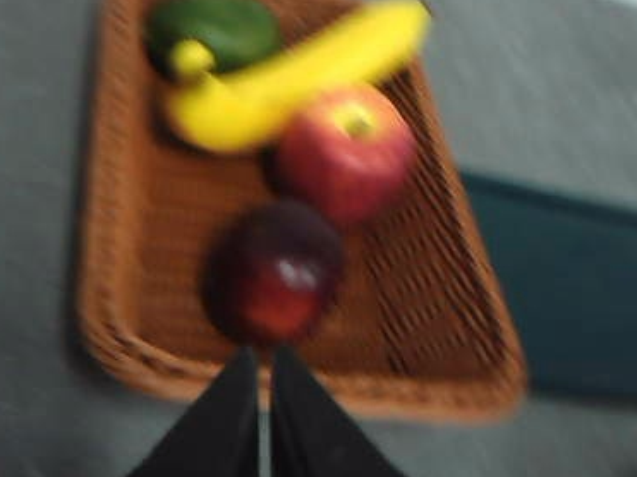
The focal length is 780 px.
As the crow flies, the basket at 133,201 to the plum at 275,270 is 7.5 cm.
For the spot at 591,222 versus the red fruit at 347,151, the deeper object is the spot at 591,222.
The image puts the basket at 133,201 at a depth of 34.8 cm.
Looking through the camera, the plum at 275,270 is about 32.7 cm away.
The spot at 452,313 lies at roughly 38.6 cm from the camera.
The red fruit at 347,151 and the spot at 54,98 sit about 16.8 cm from each other.
